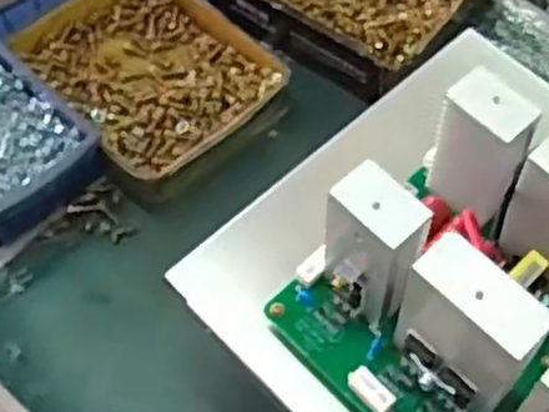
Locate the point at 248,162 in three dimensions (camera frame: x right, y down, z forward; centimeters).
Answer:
(-1.9, -3.2, 62.3)

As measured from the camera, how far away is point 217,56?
0.654 metres

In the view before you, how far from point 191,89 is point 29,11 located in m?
0.145

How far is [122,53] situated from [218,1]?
3.37 inches

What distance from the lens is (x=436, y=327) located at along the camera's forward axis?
0.388 m

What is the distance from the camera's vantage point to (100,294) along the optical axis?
56.7 centimetres

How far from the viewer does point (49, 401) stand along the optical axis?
21.32 inches

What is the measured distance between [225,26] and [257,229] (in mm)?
245

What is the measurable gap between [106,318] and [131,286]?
0.026m

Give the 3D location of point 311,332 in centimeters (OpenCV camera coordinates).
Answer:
(1.8, 6.2, 41.6)

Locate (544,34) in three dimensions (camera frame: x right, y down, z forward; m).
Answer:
(0.222, -0.141, 0.675)

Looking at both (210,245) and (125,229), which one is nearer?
(210,245)

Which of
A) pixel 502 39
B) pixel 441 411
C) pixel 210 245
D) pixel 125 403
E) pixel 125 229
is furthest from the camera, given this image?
pixel 502 39

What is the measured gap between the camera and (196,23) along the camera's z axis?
2.188 feet

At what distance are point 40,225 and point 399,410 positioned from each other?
317 millimetres

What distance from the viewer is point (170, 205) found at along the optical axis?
1.973 feet

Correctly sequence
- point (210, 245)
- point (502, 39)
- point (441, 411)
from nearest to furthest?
point (441, 411) < point (210, 245) < point (502, 39)

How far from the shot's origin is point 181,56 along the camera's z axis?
66.4cm

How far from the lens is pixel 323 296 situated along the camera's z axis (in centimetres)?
42.1

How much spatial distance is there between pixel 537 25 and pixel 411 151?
0.265 meters

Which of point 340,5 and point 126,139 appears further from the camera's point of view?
point 340,5

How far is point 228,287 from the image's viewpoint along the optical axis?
1.478 feet

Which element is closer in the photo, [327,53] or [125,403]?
[125,403]
